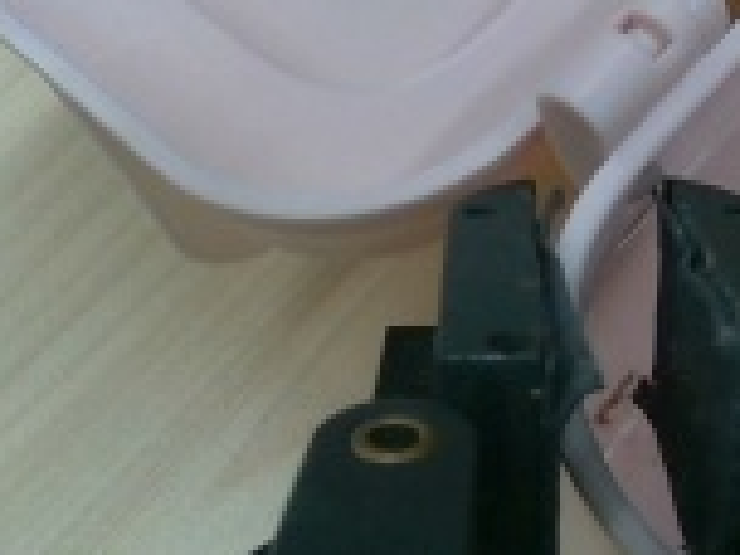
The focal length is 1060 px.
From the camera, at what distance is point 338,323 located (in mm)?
230

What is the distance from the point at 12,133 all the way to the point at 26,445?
76 millimetres

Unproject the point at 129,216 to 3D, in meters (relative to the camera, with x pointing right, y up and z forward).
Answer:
(-0.053, 0.014, 0.247)

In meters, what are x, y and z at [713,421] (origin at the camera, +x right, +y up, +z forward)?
(0.027, -0.011, 0.082)

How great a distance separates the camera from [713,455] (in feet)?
0.27

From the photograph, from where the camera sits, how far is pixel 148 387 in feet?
0.76

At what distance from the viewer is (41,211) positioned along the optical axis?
9.90 inches

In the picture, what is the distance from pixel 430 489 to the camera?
67 mm

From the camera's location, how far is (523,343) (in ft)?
0.26

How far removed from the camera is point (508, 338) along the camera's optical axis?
80mm

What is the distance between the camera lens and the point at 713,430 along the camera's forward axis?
0.268 feet

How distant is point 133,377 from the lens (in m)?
0.23

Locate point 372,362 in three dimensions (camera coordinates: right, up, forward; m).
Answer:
(0.001, -0.018, 0.225)

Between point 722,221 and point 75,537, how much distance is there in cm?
16.6
